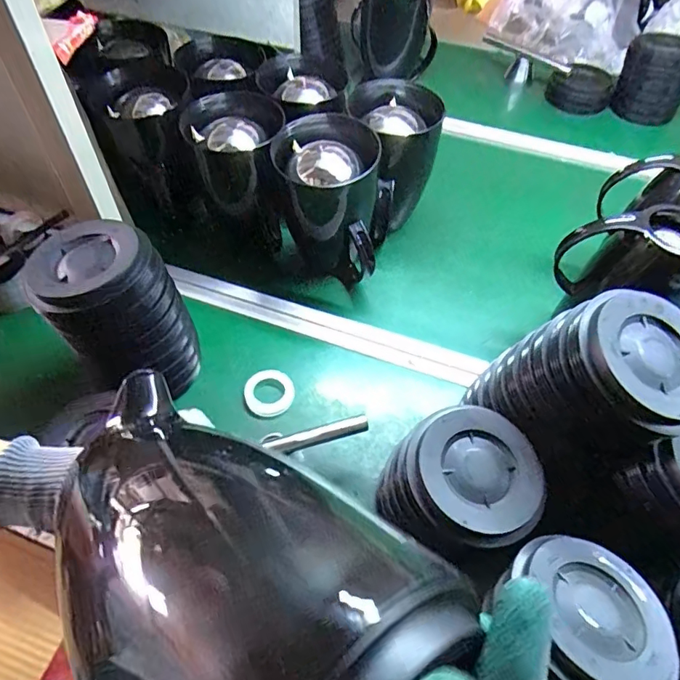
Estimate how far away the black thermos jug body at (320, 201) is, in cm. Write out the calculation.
Edge pixels: (327, 113), (318, 276)
True size: about 21.3 cm
Size in pixels = sqrt((327 - 318)^2 + (276 - 113)^2) = 163 px
Focal length: about 510 px
Distance from the camera = focal length * true size / size in pixels = 510 * 21.3 / 163 = 66.6 cm
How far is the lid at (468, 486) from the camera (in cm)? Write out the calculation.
Edge pixels: (474, 405), (474, 547)
True size: about 12.1 cm
Size in pixels = 547 - 405 = 142 px
Distance from the camera = focal length * true size / size in pixels = 510 * 12.1 / 142 = 43.5 cm
